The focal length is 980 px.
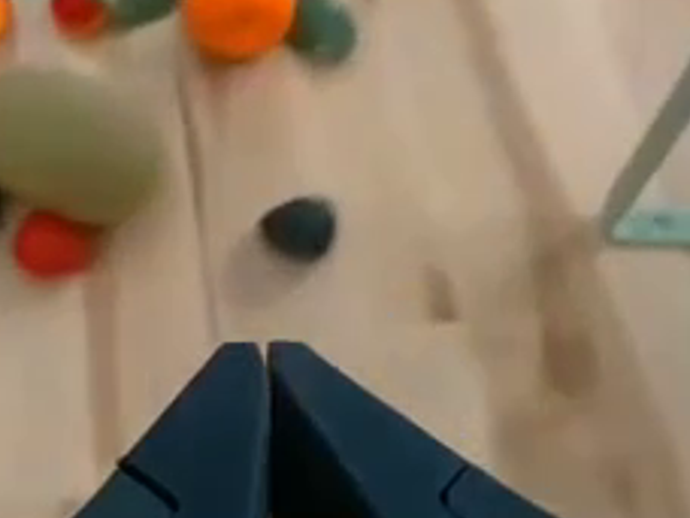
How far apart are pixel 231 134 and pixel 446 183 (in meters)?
0.084

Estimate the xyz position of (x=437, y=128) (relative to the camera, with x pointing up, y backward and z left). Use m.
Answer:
(0.051, -0.392, -0.034)

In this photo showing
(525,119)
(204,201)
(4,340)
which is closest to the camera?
(4,340)

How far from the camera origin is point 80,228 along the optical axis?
1.132ft

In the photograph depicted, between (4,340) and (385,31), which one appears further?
(385,31)

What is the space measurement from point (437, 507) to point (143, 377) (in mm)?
280

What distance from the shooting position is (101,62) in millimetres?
389

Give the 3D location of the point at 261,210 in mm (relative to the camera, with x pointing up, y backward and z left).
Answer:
(18, -370, 32)

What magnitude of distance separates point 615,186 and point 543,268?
0.038 metres

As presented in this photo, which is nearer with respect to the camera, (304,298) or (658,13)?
(304,298)

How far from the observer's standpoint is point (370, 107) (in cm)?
39.3

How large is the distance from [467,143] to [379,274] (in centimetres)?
6.6

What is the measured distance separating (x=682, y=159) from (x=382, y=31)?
12.5 centimetres

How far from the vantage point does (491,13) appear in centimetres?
41.8

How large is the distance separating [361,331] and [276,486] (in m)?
0.264

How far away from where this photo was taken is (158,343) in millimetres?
344

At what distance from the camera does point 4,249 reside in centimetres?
35.2

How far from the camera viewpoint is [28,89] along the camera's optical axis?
0.336 m

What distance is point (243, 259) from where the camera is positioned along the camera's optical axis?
361 millimetres

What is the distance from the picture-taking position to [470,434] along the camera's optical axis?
13.52 inches

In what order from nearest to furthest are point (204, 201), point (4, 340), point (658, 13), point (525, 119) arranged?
1. point (4, 340)
2. point (204, 201)
3. point (525, 119)
4. point (658, 13)

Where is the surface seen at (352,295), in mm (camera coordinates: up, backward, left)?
(-13, -359, -1)

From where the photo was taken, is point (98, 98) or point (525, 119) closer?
point (98, 98)
